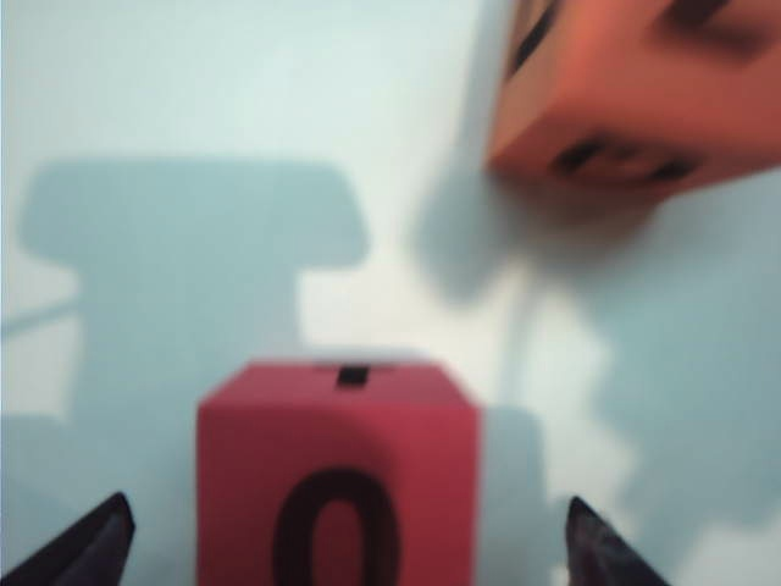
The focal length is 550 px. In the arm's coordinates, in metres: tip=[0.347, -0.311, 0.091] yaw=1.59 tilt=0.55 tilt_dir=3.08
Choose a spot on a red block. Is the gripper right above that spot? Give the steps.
Red block: at (337, 470)
Spot straight below the gripper: (347, 510)
Gap right in the picture ≈ -0.002 m
Gap up in the picture ≈ 0.007 m
Picture right, in the arm's axes = (cos(yaw), sin(yaw)) = (cos(1.59), sin(1.59)) = (-0.019, 1.000)
Picture up, in the arm's axes = (-sin(yaw), cos(yaw)) = (-1.000, -0.019)
Move = gap right * picture right + gap up * picture up = -0.002 * (-0.019, 1.000) + 0.007 * (-1.000, -0.019) = (-0.007, -0.002) m
Goal = tip + move = (0.347, -0.311) + (-0.007, -0.002) = (0.340, -0.313) m
Distance to move = sqrt((-0.007)^2 + (-0.002)^2) = 0.007 m
Lined up (within 0.02 m)? 0.007 < 0.02, so yes
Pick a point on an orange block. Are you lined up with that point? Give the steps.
Orange block: at (632, 97)
Spot straight below the gripper: (347, 510)
Gap right in the picture ≈ 0.047 m
Gap up in the picture ≈ 0.074 m
Picture right, in the arm's axes = (cos(yaw), sin(yaw)) = (cos(1.59), sin(1.59)) = (-0.019, 1.000)
Picture up, in the arm's axes = (-sin(yaw), cos(yaw)) = (-1.000, -0.019)
Move = gap right * picture right + gap up * picture up = 0.047 * (-0.019, 1.000) + 0.074 * (-1.000, -0.019) = (-0.075, 0.046) m
Goal = tip + move = (0.347, -0.311) + (-0.075, 0.046) = (0.272, -0.265) m
Distance to move = sqrt((-0.075)^2 + 0.046^2) = 0.088 m
Lined up (within 0.02 m)? 0.088 >= 0.02, so no
